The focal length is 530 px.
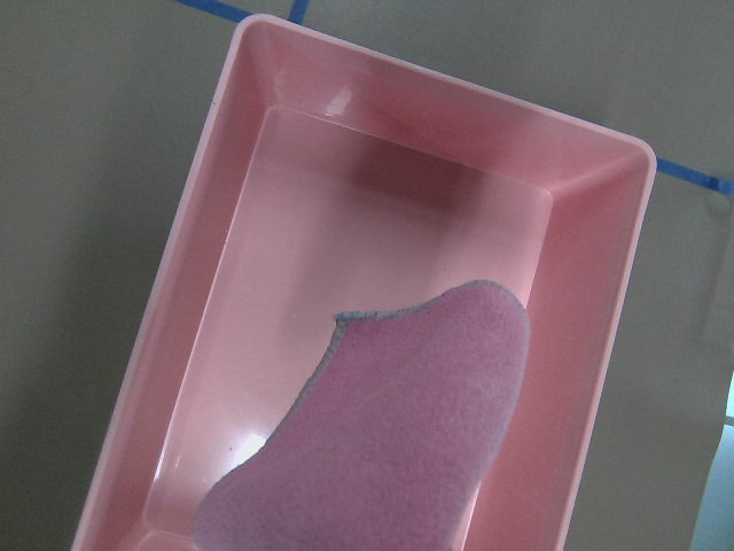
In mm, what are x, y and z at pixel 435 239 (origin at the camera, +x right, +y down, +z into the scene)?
(48, -25, 382)

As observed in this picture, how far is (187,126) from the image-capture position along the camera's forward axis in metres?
0.368

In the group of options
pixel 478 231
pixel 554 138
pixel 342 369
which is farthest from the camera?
pixel 478 231

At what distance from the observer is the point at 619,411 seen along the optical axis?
1.302 feet

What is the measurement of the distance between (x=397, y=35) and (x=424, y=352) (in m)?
0.279

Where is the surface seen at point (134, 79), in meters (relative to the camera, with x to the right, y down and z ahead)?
(-0.161, -0.134, 0.365)

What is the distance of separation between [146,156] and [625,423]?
1.300 feet

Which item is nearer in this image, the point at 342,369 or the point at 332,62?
the point at 342,369

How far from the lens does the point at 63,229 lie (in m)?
0.355

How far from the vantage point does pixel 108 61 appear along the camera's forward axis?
1.194 feet

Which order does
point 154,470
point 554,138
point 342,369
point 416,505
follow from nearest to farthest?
1. point 416,505
2. point 342,369
3. point 554,138
4. point 154,470

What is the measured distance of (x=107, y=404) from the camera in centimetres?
35.3

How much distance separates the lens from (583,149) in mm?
324

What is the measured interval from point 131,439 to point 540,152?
299mm

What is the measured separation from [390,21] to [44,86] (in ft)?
0.803

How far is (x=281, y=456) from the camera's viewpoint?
0.607 ft

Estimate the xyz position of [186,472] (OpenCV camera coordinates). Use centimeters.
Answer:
(-12.2, 13.3, 35.5)

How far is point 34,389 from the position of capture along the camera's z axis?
0.348 m

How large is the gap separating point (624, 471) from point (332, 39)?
1.187 feet

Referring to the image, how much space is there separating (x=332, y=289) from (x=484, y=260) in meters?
0.113

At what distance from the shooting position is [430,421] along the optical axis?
174 mm

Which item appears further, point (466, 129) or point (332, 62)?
point (466, 129)

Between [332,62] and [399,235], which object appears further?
[399,235]
